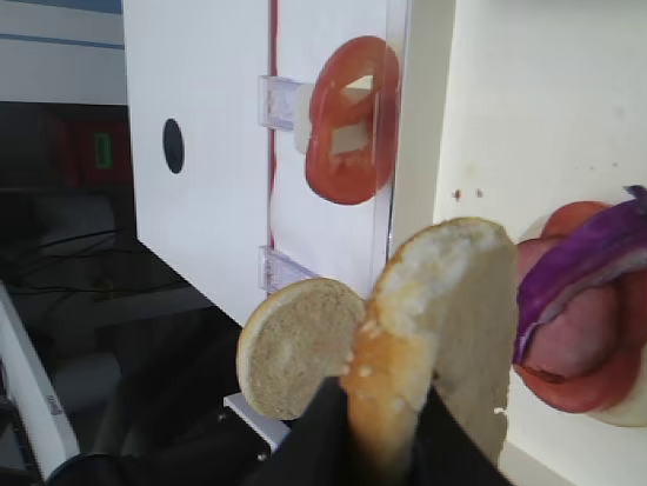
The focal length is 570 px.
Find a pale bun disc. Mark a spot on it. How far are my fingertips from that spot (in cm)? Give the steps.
Where the fingertips would meet: at (379, 423), depth ≈ 11.9 cm
Pale bun disc: at (297, 338), depth ≈ 34.6 cm
Forward = object depth - fingertip depth = 34.6 - 11.9 = 22.7 cm
Right of the fingertips ≈ -5.0 cm
Down from the fingertips ≈ 1.1 cm
Distance = √(forward² + right² + down²) = √(22.7² + (-5.0)² + 1.1²) = 23.3 cm
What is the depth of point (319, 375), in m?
0.364
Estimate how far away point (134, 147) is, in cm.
71.1
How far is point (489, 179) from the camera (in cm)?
28.9
